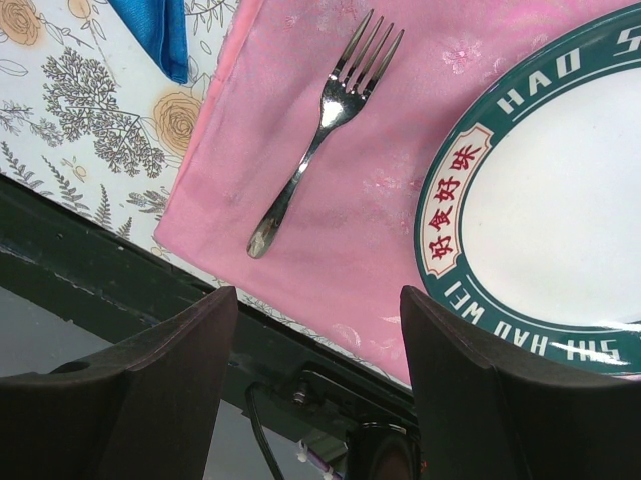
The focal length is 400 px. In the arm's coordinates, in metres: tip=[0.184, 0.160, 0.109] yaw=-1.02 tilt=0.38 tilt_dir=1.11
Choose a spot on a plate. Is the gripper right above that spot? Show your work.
Plate: pixel (528, 224)
Spot straight below the gripper: (353, 194)
Error right in the image ≈ 0.097 m
Error up in the image ≈ -0.007 m
Image right, in the arm's axes = (cos(yaw), sin(yaw)) = (cos(-1.02), sin(-1.02)) = (0.523, -0.852)
Image up, in the arm's axes = (-sin(yaw), cos(yaw)) = (0.852, 0.523)
Move = error right × image right + error up × image up = 0.097 × (0.523, -0.852) + (-0.007) × (0.852, 0.523) = (0.045, -0.086) m
Target = tip + move = (0.184, 0.160) + (0.045, -0.086) = (0.229, 0.074) m
Length of the move = √(0.045² + (-0.086)²) = 0.097 m
Lined up (within 0.02 m)? 0.097 ≥ 0.02, so no
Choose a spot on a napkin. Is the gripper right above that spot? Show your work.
Napkin: pixel (339, 262)
Spot straight below the gripper: (353, 194)
Error right in the image ≈ -0.007 m
Error up in the image ≈ -0.050 m
Image right, in the arm's axes = (cos(yaw), sin(yaw)) = (cos(-1.02), sin(-1.02)) = (0.523, -0.852)
Image up, in the arm's axes = (-sin(yaw), cos(yaw)) = (0.852, 0.523)
Move = error right × image right + error up × image up = -0.007 × (0.523, -0.852) + (-0.050) × (0.852, 0.523) = (-0.046, -0.020) m
Target = tip + move = (0.184, 0.160) + (-0.046, -0.020) = (0.138, 0.140) m
Length of the move = √((-0.046)² + (-0.020)²) = 0.050 m
Lined up (within 0.02 m)? 0.050 ≥ 0.02, so no
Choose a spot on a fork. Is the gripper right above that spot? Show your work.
Fork: pixel (342, 102)
Spot straight below the gripper: (353, 194)
Error right in the image ≈ -0.007 m
Error up in the image ≈ 0.051 m
Image right, in the arm's axes = (cos(yaw), sin(yaw)) = (cos(-1.02), sin(-1.02)) = (0.523, -0.852)
Image up, in the arm's axes = (-sin(yaw), cos(yaw)) = (0.852, 0.523)
Move = error right × image right + error up × image up = -0.007 × (0.523, -0.852) + 0.051 × (0.852, 0.523) = (0.040, 0.033) m
Target = tip + move = (0.184, 0.160) + (0.040, 0.033) = (0.224, 0.193) m
Length of the move = √(0.040² + 0.033²) = 0.052 m
Lined up (within 0.02 m)? 0.052 ≥ 0.02, so no
